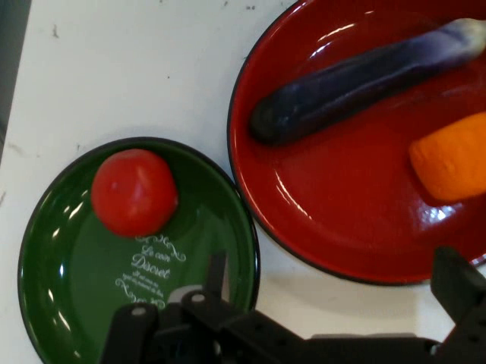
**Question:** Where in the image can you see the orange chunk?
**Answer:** [452, 155]

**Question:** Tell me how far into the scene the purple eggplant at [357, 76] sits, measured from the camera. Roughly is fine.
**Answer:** 0.35 m.

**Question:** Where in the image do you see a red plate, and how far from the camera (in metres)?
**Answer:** [334, 204], 0.38 m

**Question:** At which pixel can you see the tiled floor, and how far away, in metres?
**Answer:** Tiled floor not found.

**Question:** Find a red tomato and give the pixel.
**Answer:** [135, 191]

